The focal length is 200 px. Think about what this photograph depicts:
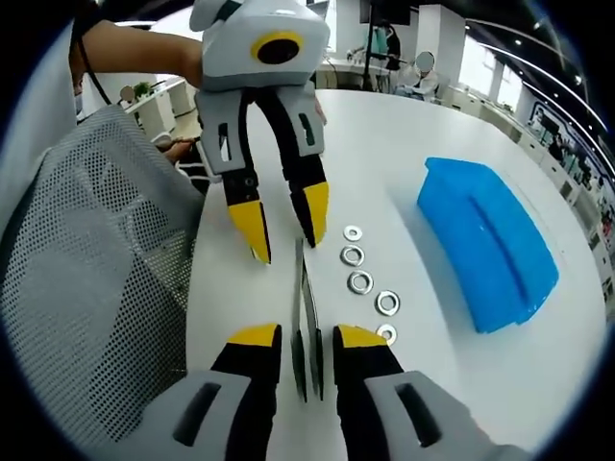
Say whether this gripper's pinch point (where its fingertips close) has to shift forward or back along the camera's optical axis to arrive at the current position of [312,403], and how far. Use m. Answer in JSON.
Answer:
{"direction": "back", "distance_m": 0.035}

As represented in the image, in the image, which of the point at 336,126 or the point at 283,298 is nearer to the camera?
the point at 283,298

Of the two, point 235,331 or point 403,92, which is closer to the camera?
point 235,331

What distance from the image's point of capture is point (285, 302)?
0.13 metres

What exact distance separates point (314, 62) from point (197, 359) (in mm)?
209

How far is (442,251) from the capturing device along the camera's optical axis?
15.9cm

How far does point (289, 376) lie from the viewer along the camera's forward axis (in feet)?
0.34

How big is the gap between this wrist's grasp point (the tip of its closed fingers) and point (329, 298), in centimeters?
2.3

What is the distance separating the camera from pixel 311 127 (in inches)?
5.15

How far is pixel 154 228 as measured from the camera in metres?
0.15

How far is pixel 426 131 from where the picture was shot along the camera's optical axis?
1.105 feet

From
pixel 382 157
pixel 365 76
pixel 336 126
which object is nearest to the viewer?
pixel 382 157

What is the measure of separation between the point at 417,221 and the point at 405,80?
232.2 cm

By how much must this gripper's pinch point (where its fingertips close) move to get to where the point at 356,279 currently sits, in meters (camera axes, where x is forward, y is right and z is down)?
(0.019, 0.031, -0.028)

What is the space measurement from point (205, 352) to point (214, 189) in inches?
6.73

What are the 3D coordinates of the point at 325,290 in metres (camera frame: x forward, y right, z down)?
(0.140, 0.011, 0.040)

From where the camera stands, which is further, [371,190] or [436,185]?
[371,190]

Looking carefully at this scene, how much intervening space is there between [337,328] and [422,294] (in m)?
0.08

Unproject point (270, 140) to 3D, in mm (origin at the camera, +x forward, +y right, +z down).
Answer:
(280, -59, -142)

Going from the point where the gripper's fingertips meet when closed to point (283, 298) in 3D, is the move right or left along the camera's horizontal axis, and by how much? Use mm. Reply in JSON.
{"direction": "left", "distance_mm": 22}

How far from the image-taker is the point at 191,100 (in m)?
2.72

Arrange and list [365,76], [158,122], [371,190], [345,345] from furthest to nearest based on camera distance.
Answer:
[158,122] > [365,76] > [371,190] > [345,345]

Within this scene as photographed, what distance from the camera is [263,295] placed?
0.14 metres

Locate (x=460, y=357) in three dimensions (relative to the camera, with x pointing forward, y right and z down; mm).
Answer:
(99, 114, 93)

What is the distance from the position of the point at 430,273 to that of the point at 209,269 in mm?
182

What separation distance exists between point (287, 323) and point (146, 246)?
0.14 meters

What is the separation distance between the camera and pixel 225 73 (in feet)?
0.26
